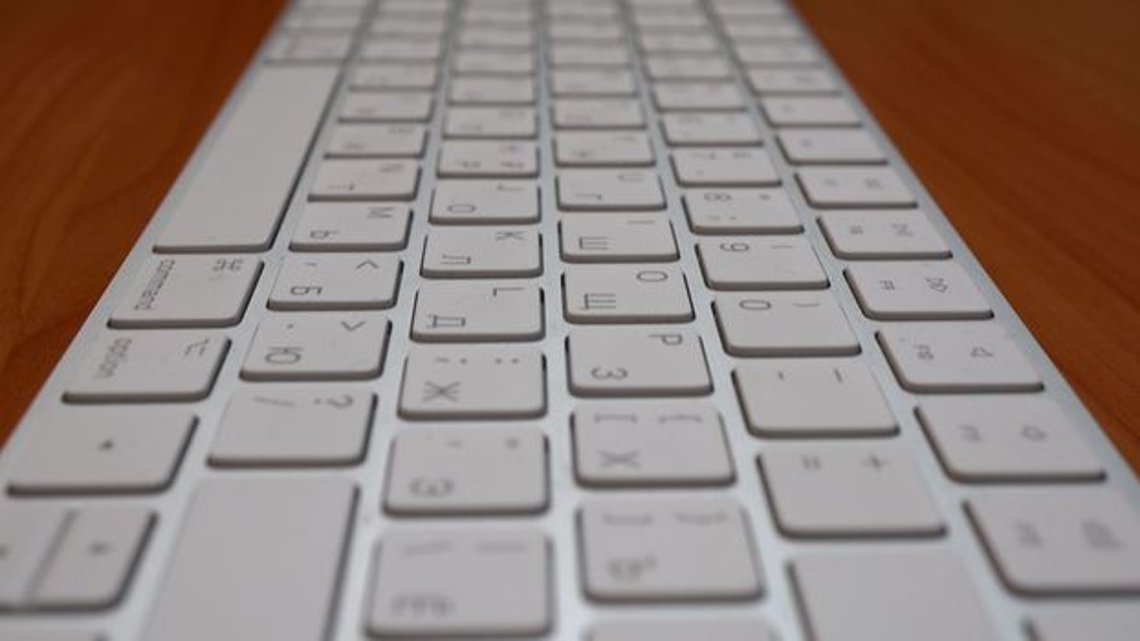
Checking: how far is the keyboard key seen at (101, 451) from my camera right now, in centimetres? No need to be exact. 12 cm.
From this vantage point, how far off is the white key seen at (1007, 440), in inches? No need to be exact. 5 in.
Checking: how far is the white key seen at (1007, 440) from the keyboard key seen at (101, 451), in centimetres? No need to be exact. 9 cm.
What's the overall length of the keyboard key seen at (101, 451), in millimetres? 18 mm.
